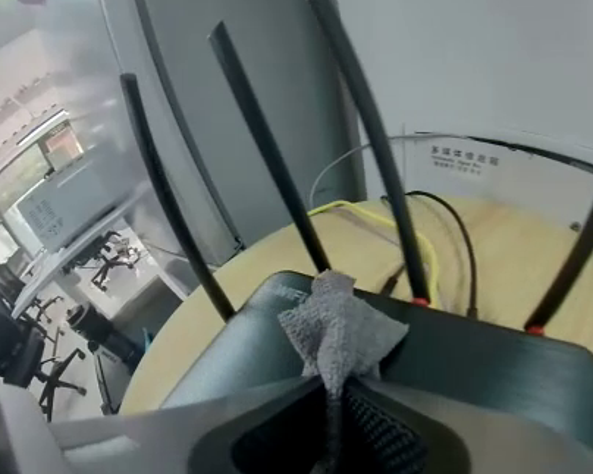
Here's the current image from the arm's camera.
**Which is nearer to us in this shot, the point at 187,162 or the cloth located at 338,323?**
the cloth located at 338,323

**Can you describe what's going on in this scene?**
A gripper is reaching over a black Wi-Fi router with tall antennas, which sits on a light wooden table with a few cables behind it. A crumpled grey cloth is at the gripper, over the router. Off to the left is an office area with wheeled chairs and a whiteboard.

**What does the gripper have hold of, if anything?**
A crumpled grey cloth

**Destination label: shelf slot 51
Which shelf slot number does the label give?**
Slot 51

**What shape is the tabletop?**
It has a rounded, curved edge.

